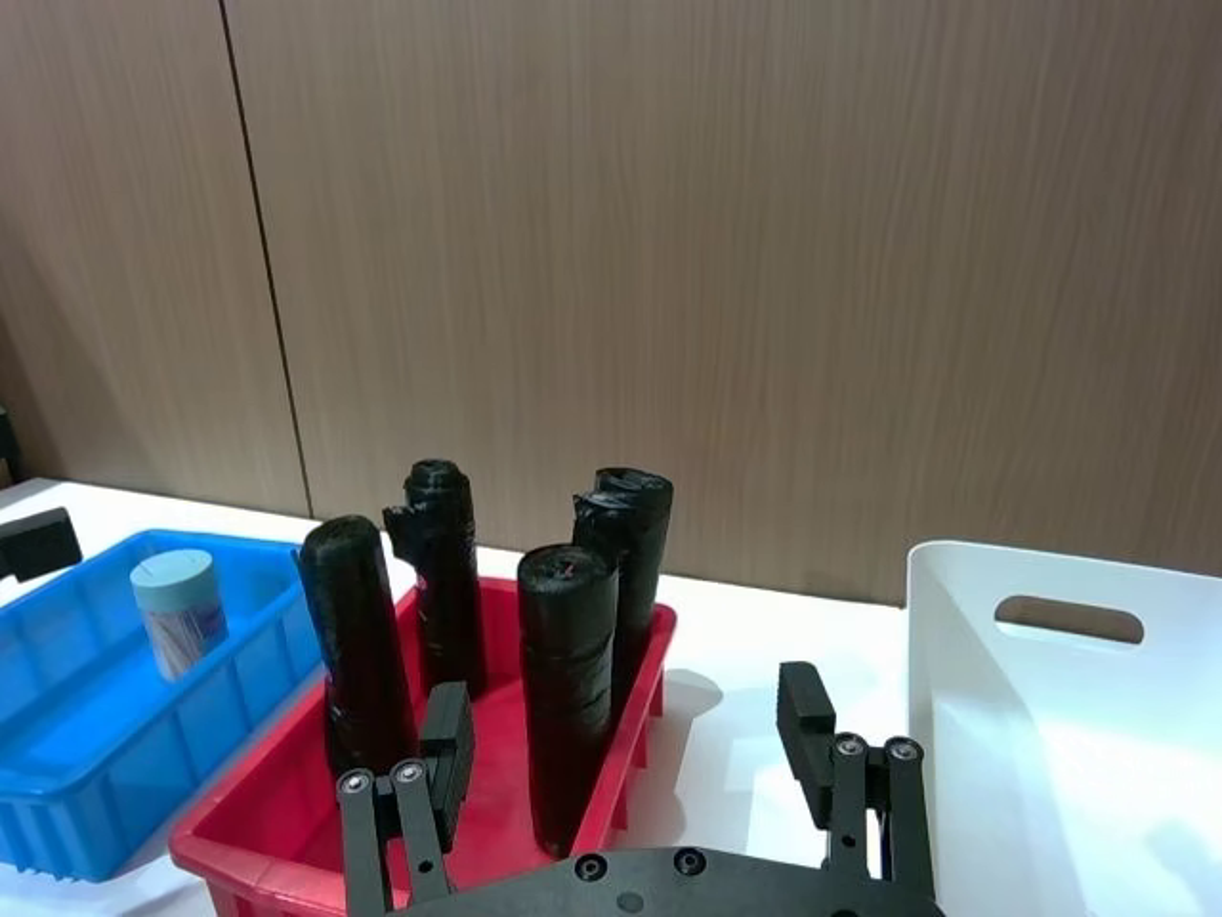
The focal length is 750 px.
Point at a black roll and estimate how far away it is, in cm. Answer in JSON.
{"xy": [340, 564], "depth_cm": 35.9}
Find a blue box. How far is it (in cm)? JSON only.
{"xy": [107, 744], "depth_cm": 36.6}
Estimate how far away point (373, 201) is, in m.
0.62
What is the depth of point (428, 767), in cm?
13.9
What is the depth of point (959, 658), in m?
0.47
